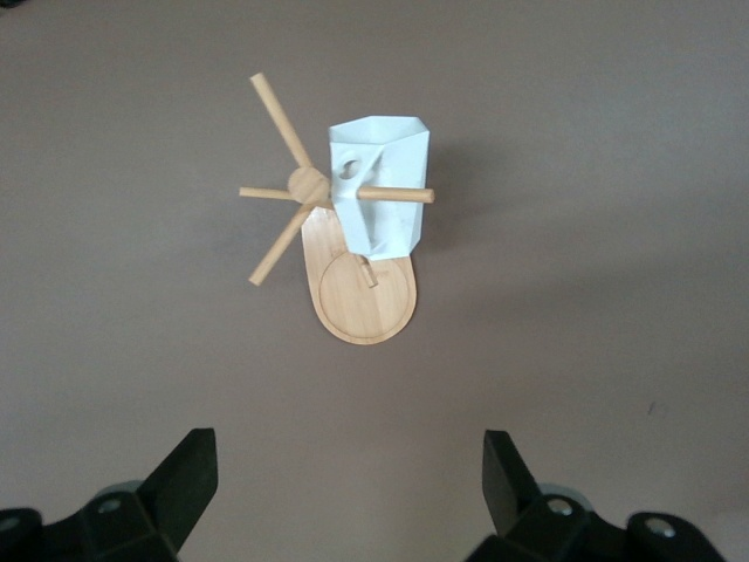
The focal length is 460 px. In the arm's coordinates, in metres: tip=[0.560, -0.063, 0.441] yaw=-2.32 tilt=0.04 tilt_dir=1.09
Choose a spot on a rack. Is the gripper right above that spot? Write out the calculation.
Rack: at (364, 299)
Where the gripper would land: (382, 300)
Error right in the picture ≈ -0.024 m
Error up in the picture ≈ 0.002 m
Picture right, in the arm's axes = (cos(yaw), sin(yaw)) = (cos(-2.32), sin(-2.32)) = (-0.681, -0.732)
Picture up, in the arm's axes = (-sin(yaw), cos(yaw)) = (0.732, -0.681)
Move = error right * picture right + error up * picture up = -0.024 * (-0.681, -0.732) + 0.002 * (0.732, -0.681) = (0.018, 0.016) m
New position = tip + move = (0.560, -0.063) + (0.018, 0.016) = (0.578, -0.047) m
Distance to move = sqrt(0.018^2 + 0.016^2) = 0.024 m
Lined up (within 0.02 m)? 0.024 >= 0.02, so no
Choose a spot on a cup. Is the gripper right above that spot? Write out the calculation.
Cup: at (396, 228)
Where the gripper would land: (382, 300)
Error right in the picture ≈ 0.019 m
Error up in the picture ≈ 0.087 m
Picture right, in the arm's axes = (cos(yaw), sin(yaw)) = (cos(-2.32), sin(-2.32)) = (-0.681, -0.732)
Picture up, in the arm's axes = (-sin(yaw), cos(yaw)) = (0.732, -0.681)
Move = error right * picture right + error up * picture up = 0.019 * (-0.681, -0.732) + 0.087 * (0.732, -0.681) = (0.051, -0.073) m
New position = tip + move = (0.560, -0.063) + (0.051, -0.073) = (0.611, -0.136) m
Distance to move = sqrt(0.051^2 + (-0.073)^2) = 0.089 m
Lined up (within 0.02 m)? 0.089 >= 0.02, so no
